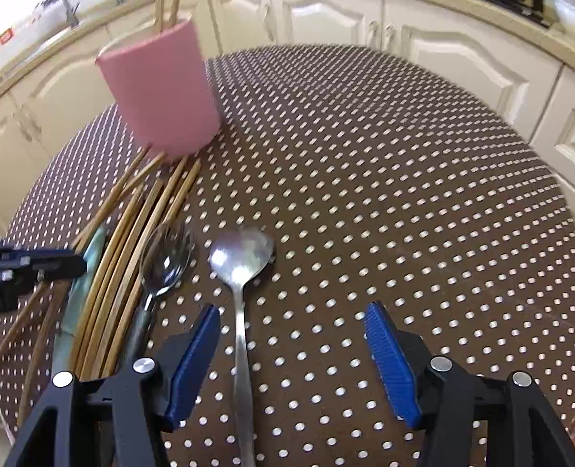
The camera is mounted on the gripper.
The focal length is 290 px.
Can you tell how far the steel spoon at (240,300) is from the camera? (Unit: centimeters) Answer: The depth is 16.0 centimeters.
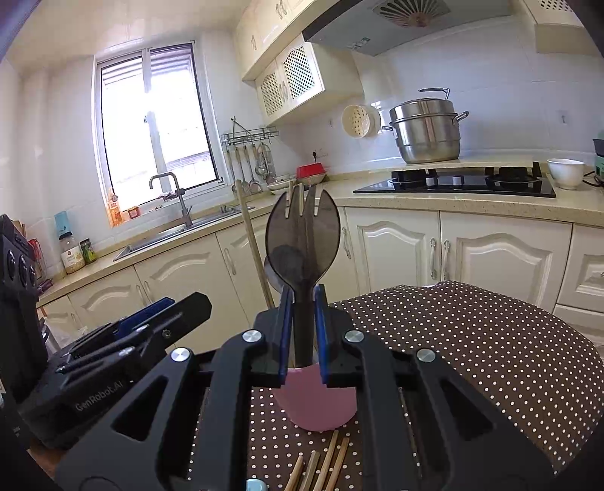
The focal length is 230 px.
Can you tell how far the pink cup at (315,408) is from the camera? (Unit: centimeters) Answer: The depth is 15.3 centimeters.
